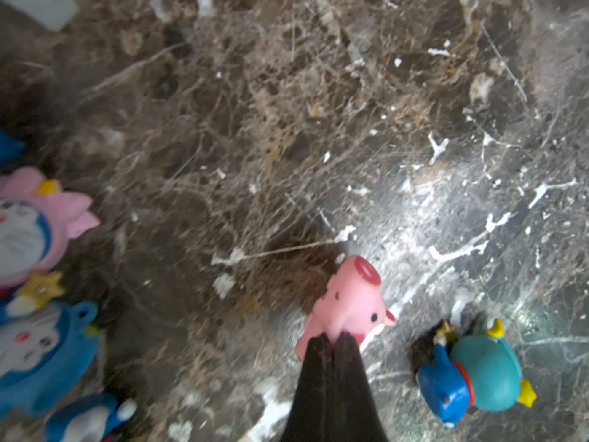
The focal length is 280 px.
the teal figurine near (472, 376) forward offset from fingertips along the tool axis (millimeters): 14
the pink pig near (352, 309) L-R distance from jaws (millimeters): 7 right
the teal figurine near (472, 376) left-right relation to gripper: right
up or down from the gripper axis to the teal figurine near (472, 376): down
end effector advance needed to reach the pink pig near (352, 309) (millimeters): 6
